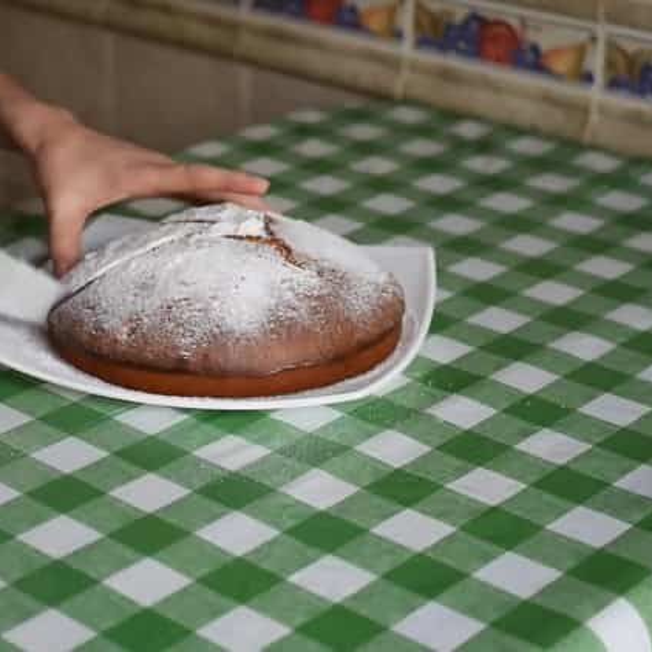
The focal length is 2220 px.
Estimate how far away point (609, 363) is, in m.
1.56
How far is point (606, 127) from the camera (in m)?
1.99
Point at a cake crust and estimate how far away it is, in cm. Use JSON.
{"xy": [227, 306], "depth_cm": 149.1}
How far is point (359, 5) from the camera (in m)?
2.16
